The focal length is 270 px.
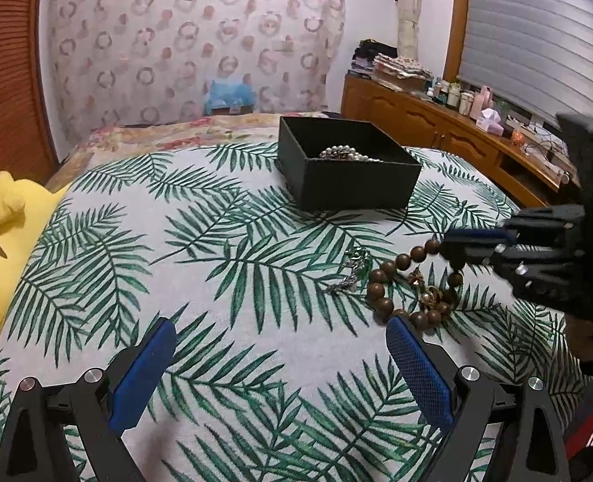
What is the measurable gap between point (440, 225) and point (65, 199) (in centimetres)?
44.9

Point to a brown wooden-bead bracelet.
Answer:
(405, 287)

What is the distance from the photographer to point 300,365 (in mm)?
150

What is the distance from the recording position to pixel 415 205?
0.299 m

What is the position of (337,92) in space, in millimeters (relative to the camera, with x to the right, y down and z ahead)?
(372, -1309, 2102)

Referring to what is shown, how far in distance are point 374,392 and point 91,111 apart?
7.656ft

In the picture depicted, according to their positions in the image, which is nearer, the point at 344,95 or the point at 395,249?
the point at 395,249

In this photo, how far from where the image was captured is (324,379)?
144 mm

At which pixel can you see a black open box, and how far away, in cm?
[348, 169], 23.5 cm

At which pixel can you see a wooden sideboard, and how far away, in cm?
(435,130), 133.1 cm

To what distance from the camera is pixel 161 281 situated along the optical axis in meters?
0.181

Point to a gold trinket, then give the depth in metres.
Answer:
[429, 293], 0.192 metres

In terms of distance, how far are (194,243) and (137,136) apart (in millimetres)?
1237

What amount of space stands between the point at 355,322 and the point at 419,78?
6.360ft

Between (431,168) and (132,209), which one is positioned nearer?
(132,209)

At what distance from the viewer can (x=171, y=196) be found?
258 millimetres

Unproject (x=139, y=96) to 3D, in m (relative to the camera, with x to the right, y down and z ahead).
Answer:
(-1.159, -1.095, 1.551)

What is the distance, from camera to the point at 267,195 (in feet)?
0.903

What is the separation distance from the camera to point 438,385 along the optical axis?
67 mm

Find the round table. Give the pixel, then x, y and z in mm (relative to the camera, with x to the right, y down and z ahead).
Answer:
(239,339), at (-35, 62, 157)

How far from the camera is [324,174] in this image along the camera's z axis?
233mm

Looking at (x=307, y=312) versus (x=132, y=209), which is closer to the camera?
(x=307, y=312)
